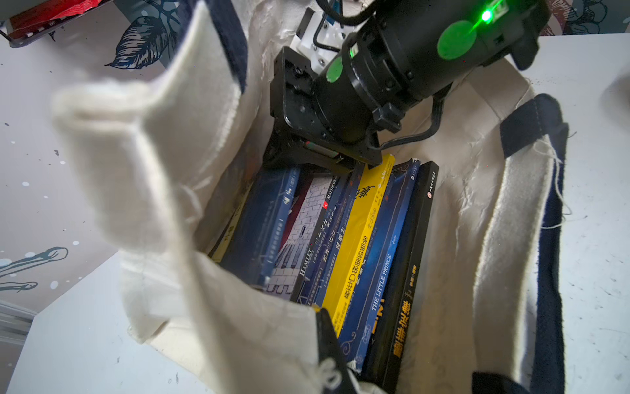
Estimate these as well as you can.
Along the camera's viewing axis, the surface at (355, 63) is 13.0 centimeters out.
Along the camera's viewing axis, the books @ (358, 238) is 21.4 centimeters out.
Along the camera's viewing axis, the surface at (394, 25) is 11.4 centimeters out.
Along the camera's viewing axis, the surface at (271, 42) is 19.3 centimeters out.
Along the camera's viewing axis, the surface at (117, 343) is 34.3 centimeters out.
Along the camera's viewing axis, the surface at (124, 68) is 44.4 centimeters out.
